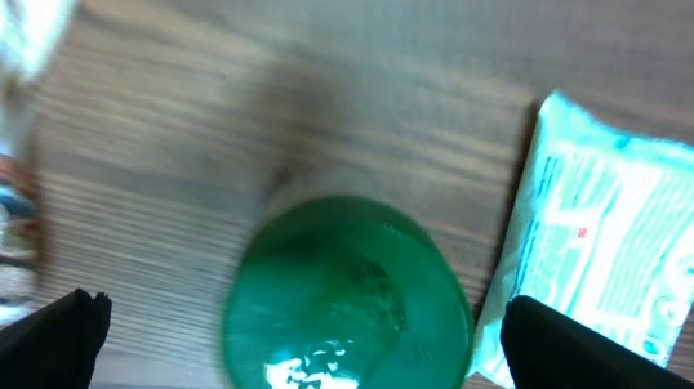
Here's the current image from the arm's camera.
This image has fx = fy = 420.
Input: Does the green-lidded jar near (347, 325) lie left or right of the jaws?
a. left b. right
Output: b
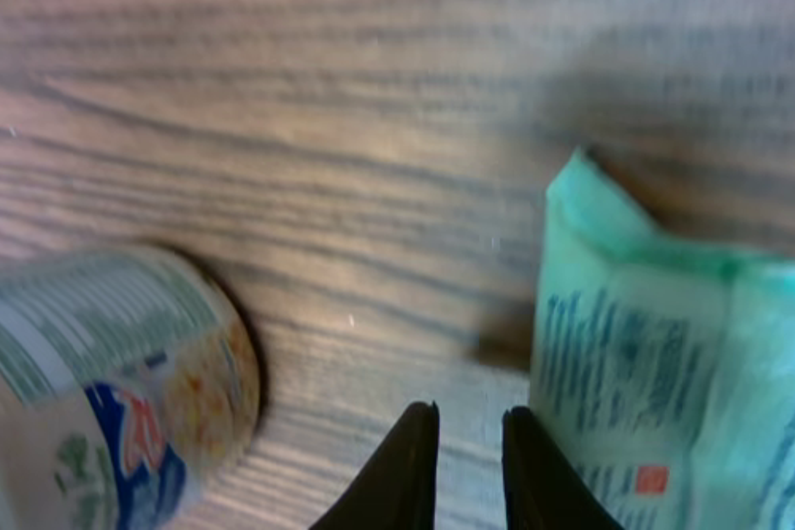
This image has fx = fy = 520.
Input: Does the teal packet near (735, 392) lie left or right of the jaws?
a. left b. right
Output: b
